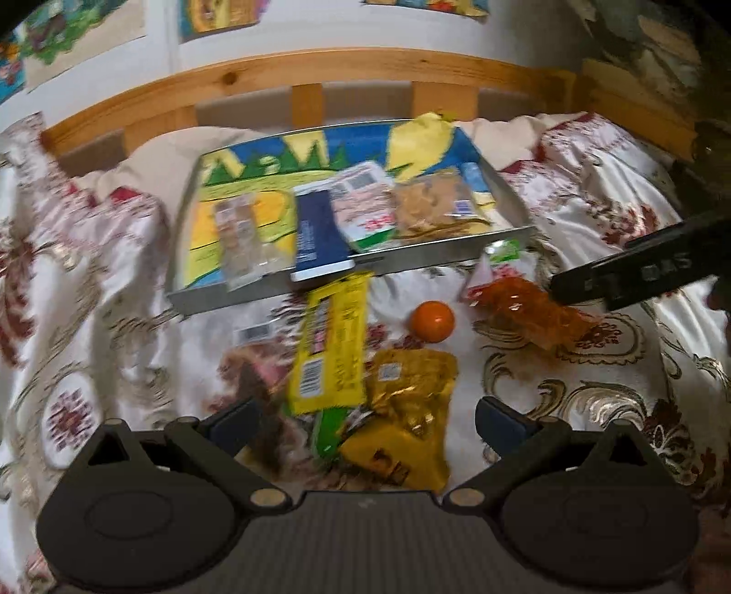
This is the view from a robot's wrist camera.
Operator: Determine the additional camera distance of the point at (612, 191) over the point at (519, 373).
Options: 9.2 cm | 5.9 cm | 3.8 cm | 14.3 cm
Robot: 9.2 cm
Operator: Work out how much farther the point at (332, 481) lies from the camera than the point at (210, 513) does.
Options: 13.0 cm | 47.5 cm | 20.0 cm | 30.8 cm
Robot: 13.0 cm
Operator: I'm wondering how far the point at (255, 346) is from the point at (210, 513).
Options: 20.6 cm | 41.6 cm | 84.1 cm
Robot: 20.6 cm
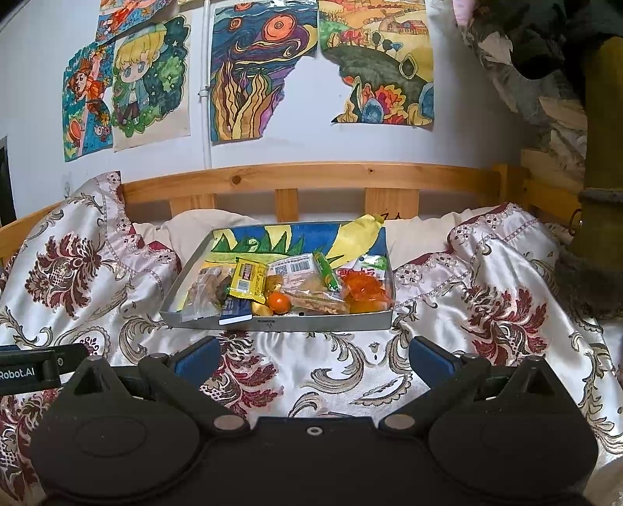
Operator: I'm wondering how far the point at (490, 174) is from the point at (393, 99).
Options: 28.1 cm | 40.8 cm
Robot: 28.1 cm
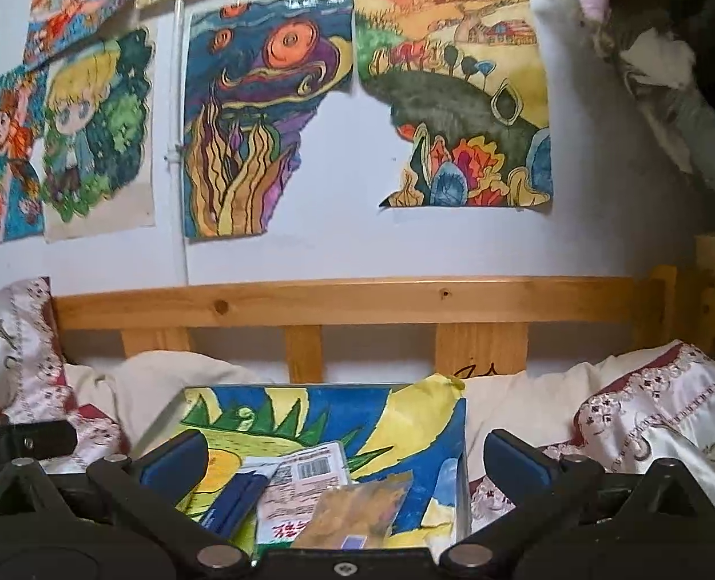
Operator: I'm wondering how far the point at (564, 507) is from the point at (3, 223).
Options: 97.5 cm | 51.2 cm
Robot: 97.5 cm
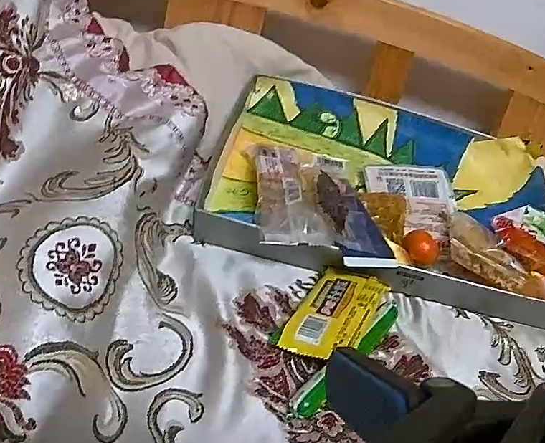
Operator: I'm wondering how far the point at (244, 29) is from the point at (135, 308).
Options: 41.3 cm | 66.0 cm
Robot: 41.3 cm
